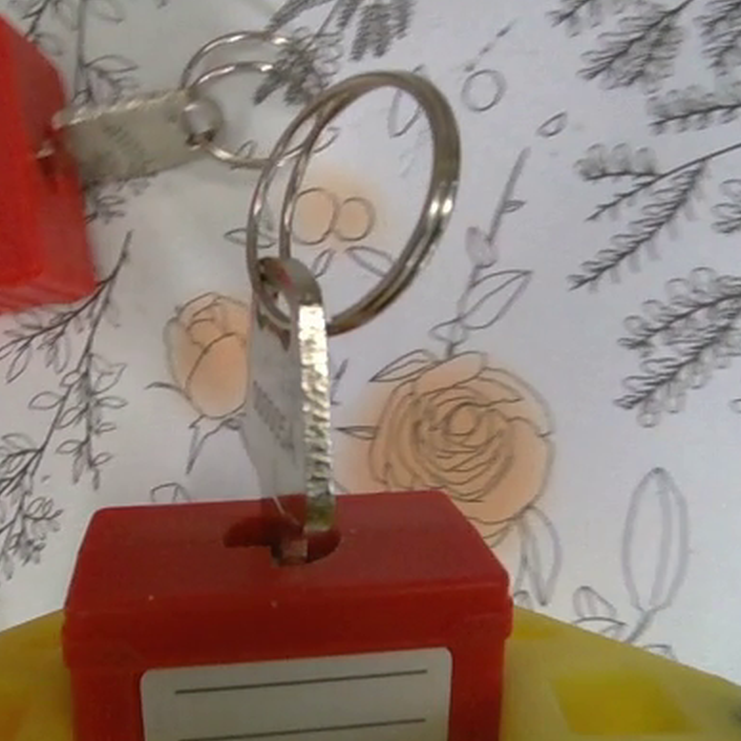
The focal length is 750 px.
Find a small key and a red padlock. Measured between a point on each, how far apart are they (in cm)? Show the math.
Small key: pixel (289, 423), depth ≈ 6.7 cm
Red padlock: pixel (251, 688), depth ≈ 6.4 cm
Offset across the image ≈ 2.3 cm
Depth offset = 6.7 - 6.4 = 0.3 cm
Straight-line distance = √(offset across the image² + depth offset²) = √(2.3² + 0.3²) = 2.3 cm
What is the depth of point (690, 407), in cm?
10.7
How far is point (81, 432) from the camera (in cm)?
11.9
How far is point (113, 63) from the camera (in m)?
0.122
